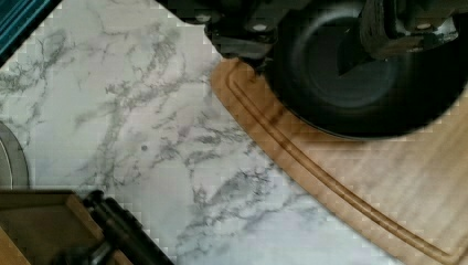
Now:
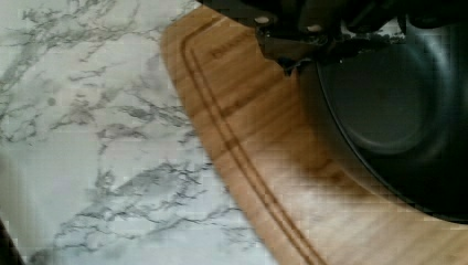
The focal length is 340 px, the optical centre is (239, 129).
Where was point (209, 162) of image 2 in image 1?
[271, 163]
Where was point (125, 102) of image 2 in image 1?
[196, 134]
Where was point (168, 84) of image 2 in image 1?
[224, 112]
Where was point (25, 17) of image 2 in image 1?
[107, 91]
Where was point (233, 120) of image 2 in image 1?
[280, 126]
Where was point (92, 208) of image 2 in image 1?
[196, 219]
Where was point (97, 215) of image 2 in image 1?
[201, 224]
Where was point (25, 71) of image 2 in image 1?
[119, 130]
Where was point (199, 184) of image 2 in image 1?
[269, 182]
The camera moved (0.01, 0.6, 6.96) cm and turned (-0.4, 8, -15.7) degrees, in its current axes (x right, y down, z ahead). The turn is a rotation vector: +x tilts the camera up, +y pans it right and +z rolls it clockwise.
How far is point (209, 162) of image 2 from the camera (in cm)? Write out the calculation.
Same point in image 1: (271, 163)
Lens distortion: small
Without the rotation = (271, 163) rotated by (0.4, -8, 15.7) degrees = (214, 161)
Parallax in x = 214 - 209 = 5 px, too small to triangulate
Estimated depth ≈ 26.9 cm
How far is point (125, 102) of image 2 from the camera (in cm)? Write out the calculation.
Same point in image 1: (196, 134)
Lens distortion: small
Without the rotation = (196, 134) rotated by (0.4, -8, 15.7) degrees = (148, 113)
Parallax in x = 148 - 125 = 23 px
Pixels from centre = 148 - 239 = -91 px
Depth = (focal length * move right - pixels from centre * move ahead) / parallax = (340 * 0.01 - (-91) * 6.96) / 23 = (3.4 - (-633.36)) / 23 = 636.76 / 23 = 27.7 cm
